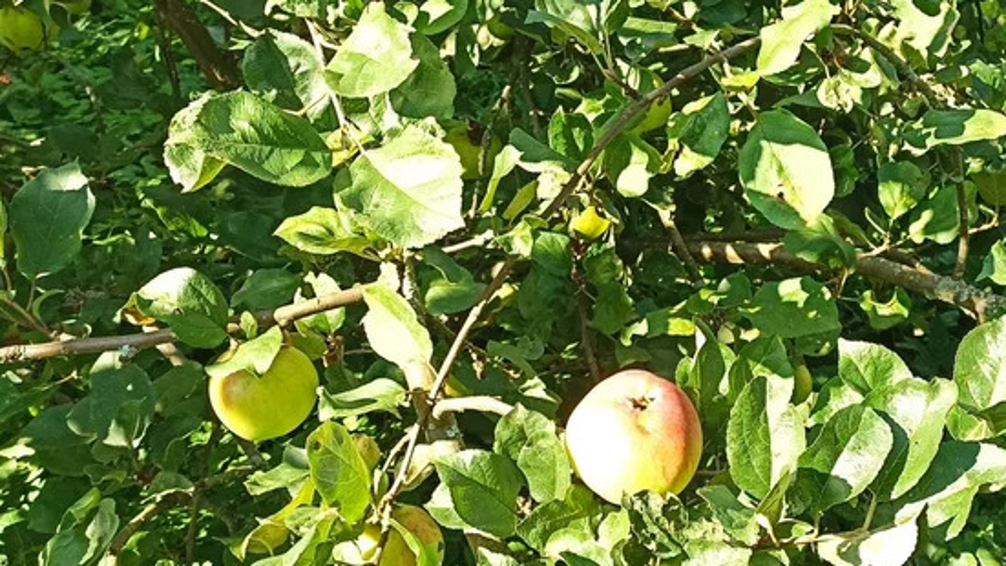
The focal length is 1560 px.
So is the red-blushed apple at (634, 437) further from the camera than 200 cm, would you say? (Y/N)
N

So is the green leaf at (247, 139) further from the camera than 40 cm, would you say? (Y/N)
Y

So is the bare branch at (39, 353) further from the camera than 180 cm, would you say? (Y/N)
N

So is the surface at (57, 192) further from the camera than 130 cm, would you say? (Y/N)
N

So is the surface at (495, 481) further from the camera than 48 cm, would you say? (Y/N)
Y

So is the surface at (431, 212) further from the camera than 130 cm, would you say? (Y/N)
N

